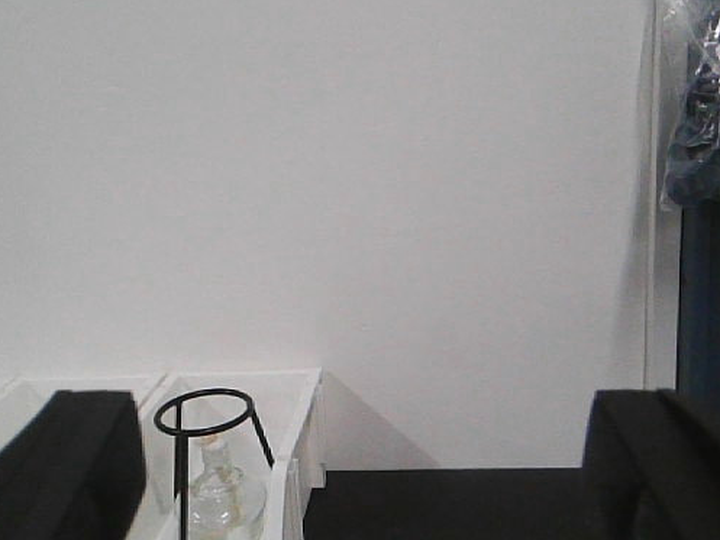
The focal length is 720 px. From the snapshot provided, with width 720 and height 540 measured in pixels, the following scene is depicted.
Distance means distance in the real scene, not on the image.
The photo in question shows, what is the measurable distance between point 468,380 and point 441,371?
0.028 m

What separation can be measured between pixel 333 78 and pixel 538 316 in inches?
11.44

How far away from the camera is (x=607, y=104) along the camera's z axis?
624 mm

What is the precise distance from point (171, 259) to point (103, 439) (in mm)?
616

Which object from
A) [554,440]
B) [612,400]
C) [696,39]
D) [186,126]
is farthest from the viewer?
[554,440]

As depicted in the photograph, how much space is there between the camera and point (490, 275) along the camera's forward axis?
671 millimetres

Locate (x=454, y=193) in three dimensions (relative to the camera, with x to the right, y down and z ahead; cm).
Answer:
(8.7, -7.1, 65.5)

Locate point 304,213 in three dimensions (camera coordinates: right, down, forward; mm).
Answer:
(-52, -53, 672)

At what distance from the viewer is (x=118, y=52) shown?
648 millimetres

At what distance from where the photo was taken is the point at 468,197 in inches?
25.79

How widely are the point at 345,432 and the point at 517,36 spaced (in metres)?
0.411

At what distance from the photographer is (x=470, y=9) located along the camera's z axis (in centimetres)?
61.4

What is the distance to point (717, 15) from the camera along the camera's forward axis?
549 mm

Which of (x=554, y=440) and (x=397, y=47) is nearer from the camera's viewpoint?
(x=397, y=47)

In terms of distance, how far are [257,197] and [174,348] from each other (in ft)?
0.582

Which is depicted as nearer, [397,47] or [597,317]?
[397,47]

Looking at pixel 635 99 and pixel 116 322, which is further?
pixel 116 322

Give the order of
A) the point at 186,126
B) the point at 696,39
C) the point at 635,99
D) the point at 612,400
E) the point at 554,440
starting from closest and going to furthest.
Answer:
the point at 612,400, the point at 696,39, the point at 635,99, the point at 186,126, the point at 554,440

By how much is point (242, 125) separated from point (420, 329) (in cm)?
25.5

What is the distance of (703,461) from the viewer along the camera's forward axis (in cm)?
9.3

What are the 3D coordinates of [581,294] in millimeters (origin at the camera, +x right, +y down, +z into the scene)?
(206, 23, 668)

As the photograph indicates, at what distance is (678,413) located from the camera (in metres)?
0.101

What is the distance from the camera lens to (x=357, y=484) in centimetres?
70.6
